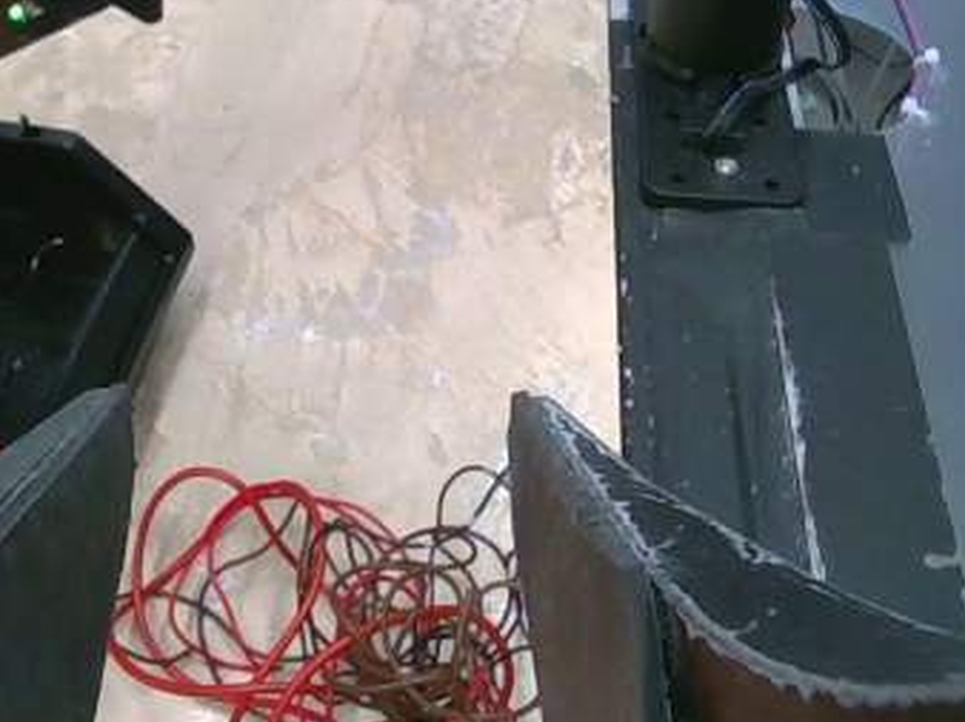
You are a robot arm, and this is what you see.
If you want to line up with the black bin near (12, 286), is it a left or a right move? left
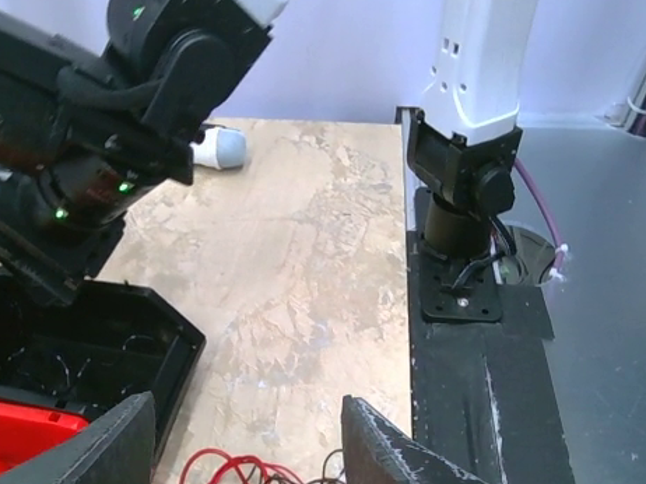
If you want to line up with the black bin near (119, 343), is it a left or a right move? left
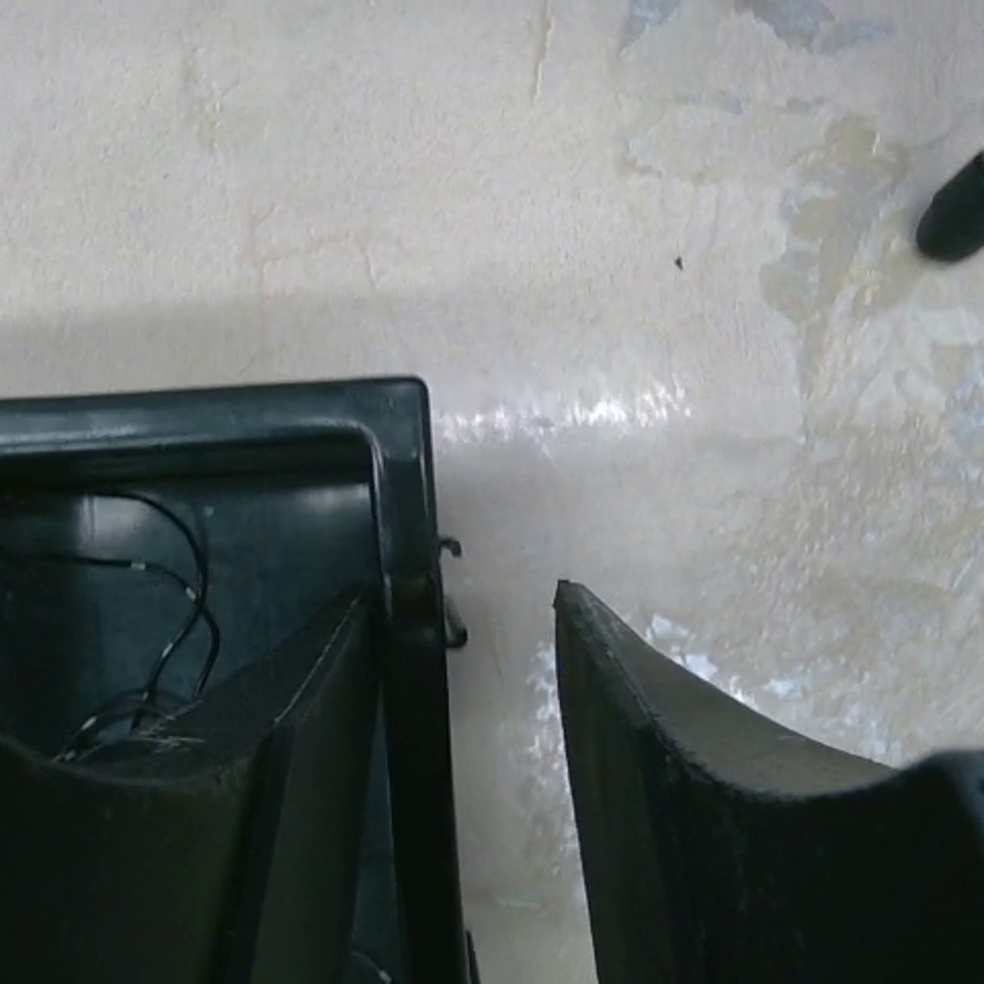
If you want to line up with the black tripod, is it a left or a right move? right
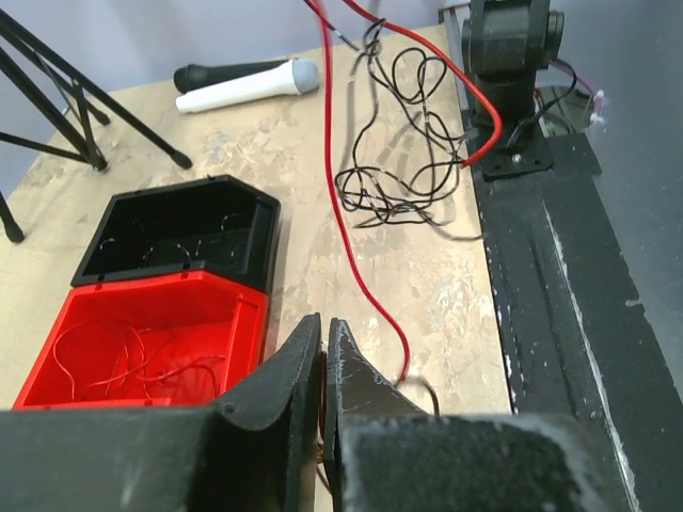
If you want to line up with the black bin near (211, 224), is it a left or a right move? left
